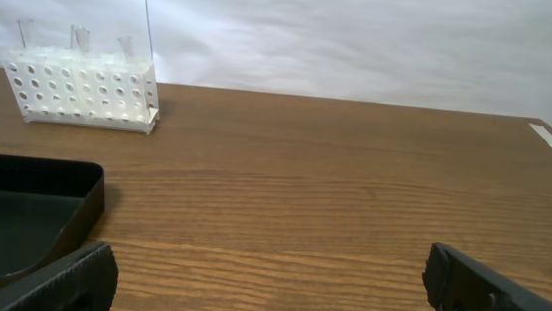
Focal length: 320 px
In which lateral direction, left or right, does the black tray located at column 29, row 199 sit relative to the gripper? Left, judging by the image.
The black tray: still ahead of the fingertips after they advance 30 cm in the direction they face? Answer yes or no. No
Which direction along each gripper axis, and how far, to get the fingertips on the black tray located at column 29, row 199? It's 25.3 cm to the left, 11.6 cm down and 19.6 cm forward.
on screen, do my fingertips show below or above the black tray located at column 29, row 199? In the shot, the fingertips are below the black tray located at column 29, row 199.
